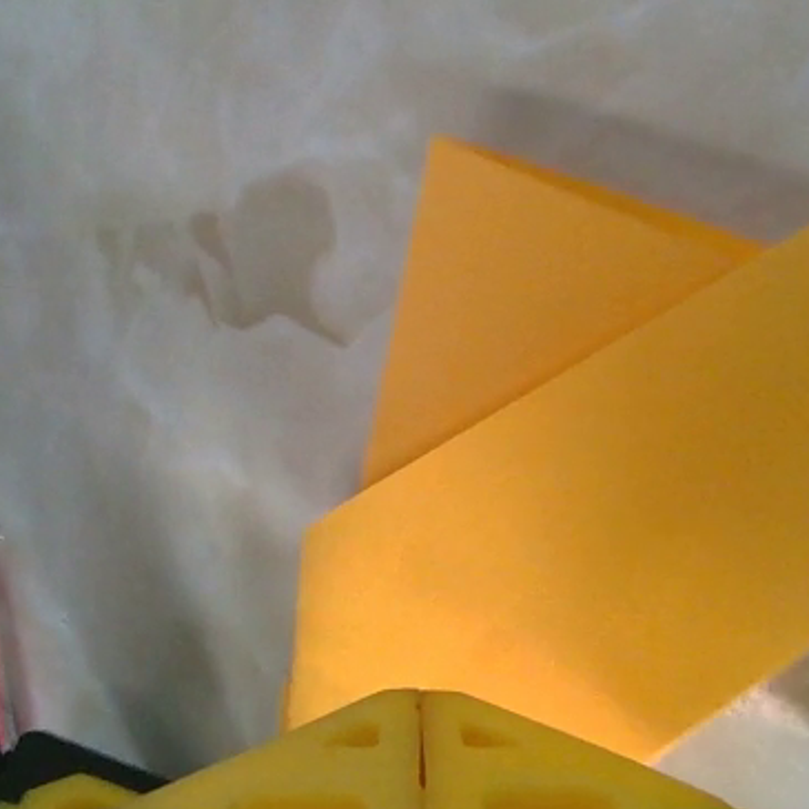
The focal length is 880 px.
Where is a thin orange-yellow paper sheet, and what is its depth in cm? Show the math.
Position in the image: (670, 444)
Edges: (698, 721), (714, 231)
Size in the image = √((714 − 698)² + (721 − 231)²) = 490 px
Actual size ≈ 5.1 cm
Depth = focal length × actual size ÷ size in the image = 880 × 5.1 ÷ 490 = 9.2 cm
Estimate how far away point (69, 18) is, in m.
0.184
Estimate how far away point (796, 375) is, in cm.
7.6
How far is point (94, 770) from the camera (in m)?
0.172
